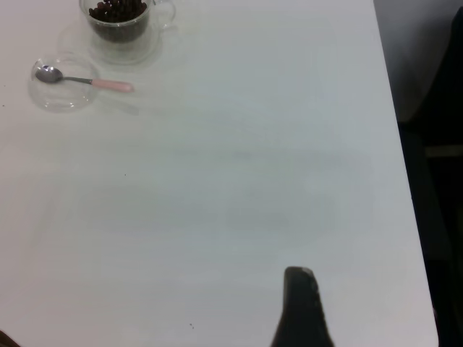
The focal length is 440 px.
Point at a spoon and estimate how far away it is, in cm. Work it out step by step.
Position in the image: (47, 74)
Opposite edges: (36, 72), (130, 92)
Apparent size = sqrt((130 - 36)^2 + (92 - 72)^2) = 96 px
Actual size ≈ 12.0 cm
Distance = focal length * actual size / apparent size = 440 * 12.0 / 96 = 55.0 cm
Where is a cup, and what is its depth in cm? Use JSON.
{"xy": [124, 43], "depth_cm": 56.5}
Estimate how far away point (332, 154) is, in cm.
53.2
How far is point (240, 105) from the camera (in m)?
0.56
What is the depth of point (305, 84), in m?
0.58
